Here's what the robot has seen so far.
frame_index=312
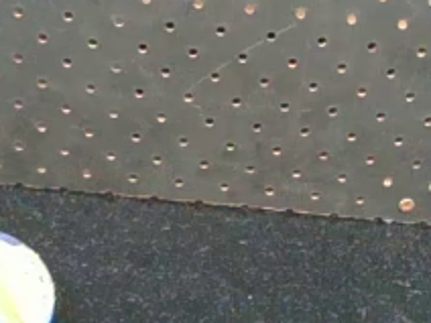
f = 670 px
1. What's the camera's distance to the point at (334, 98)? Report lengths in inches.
14
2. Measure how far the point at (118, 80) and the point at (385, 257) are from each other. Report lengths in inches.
7
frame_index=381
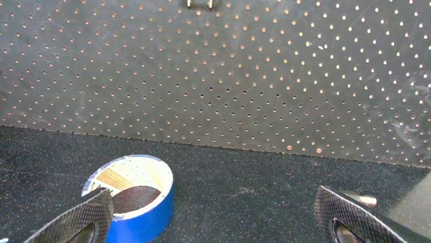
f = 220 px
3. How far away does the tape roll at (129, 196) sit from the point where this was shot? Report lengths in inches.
11
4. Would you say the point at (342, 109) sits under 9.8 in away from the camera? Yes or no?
No.
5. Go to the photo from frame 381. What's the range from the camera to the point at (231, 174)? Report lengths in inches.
13
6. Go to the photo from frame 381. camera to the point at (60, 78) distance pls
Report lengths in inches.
13
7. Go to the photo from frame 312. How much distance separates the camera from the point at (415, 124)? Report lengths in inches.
14
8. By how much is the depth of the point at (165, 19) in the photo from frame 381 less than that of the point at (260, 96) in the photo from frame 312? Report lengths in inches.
2
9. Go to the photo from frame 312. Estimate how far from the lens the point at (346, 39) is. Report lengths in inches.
13
